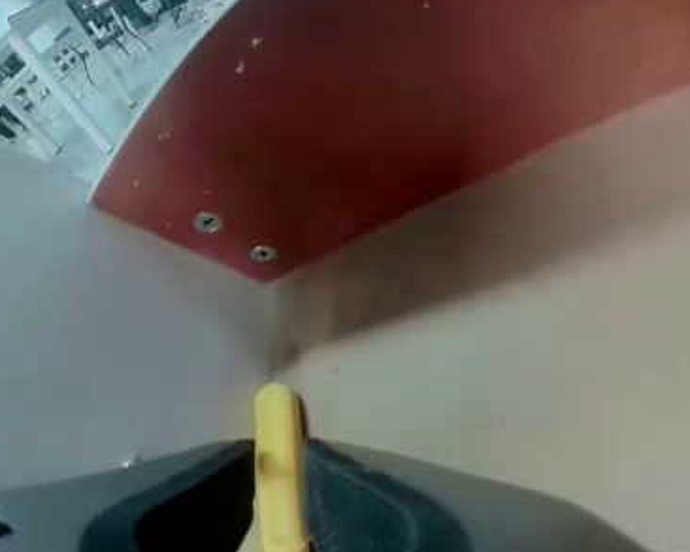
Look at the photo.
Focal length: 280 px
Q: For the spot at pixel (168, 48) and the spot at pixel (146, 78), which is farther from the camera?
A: the spot at pixel (168, 48)
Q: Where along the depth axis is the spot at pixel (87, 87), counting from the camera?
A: roughly 1.99 m
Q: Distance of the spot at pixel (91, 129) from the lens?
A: roughly 0.96 m
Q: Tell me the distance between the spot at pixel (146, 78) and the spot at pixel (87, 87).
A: roughly 1.41 m
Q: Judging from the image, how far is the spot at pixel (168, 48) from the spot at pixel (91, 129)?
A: roughly 1.57 m
